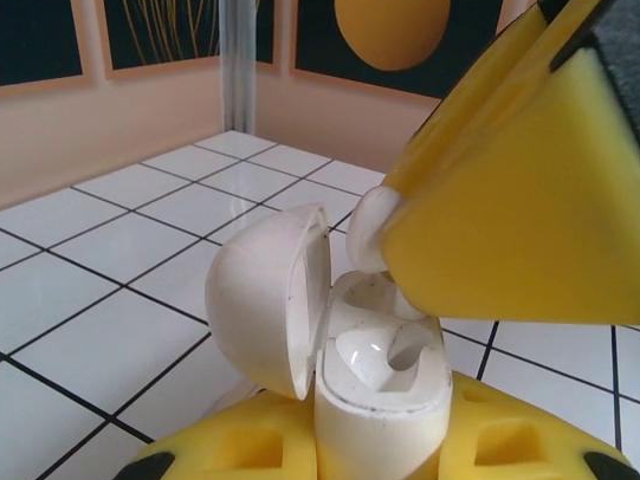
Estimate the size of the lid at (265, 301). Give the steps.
Real size ≈ 2.8 cm
Edges: (252, 380), (280, 212)
Apparent size = √((280 − 252)² + (380 − 212)²) = 170 px
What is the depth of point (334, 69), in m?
0.742
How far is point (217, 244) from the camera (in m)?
0.479
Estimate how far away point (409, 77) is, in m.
0.698
